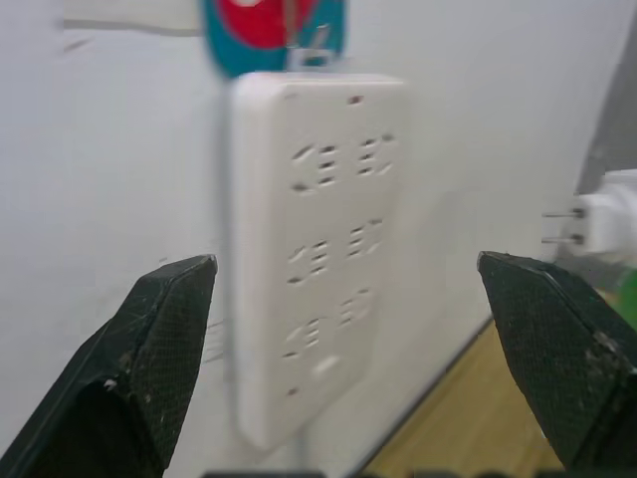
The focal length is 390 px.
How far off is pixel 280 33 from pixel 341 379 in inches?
7.08

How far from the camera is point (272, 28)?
0.148 metres

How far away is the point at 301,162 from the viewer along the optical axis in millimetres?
143

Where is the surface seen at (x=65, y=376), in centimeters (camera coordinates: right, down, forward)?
(-3.9, 2.1, 5.9)

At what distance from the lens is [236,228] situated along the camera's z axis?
0.145m

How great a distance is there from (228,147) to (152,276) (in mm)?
84

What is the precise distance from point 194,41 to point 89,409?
0.383 ft

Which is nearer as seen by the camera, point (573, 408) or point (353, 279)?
point (573, 408)

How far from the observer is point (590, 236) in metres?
0.175

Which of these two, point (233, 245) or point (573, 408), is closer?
point (573, 408)

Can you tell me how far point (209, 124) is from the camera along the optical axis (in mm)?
144

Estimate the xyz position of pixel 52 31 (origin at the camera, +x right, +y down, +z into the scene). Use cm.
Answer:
(-7.1, -5.5, 10.3)

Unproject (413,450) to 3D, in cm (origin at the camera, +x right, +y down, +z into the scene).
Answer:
(9.3, 20.9, 38.3)

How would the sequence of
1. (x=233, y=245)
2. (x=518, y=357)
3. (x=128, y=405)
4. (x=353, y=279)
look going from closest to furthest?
(x=128, y=405), (x=518, y=357), (x=233, y=245), (x=353, y=279)

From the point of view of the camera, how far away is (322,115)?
5.62 inches

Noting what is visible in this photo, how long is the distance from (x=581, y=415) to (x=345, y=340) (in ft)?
0.511

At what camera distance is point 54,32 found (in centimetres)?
10.3

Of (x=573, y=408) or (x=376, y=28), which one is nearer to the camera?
(x=573, y=408)

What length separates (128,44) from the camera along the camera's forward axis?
0.116 m

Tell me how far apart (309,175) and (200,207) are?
0.144 feet

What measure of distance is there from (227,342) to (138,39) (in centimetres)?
12.8

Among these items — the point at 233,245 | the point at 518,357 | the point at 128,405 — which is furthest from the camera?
the point at 233,245

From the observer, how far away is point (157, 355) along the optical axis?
0.220 ft
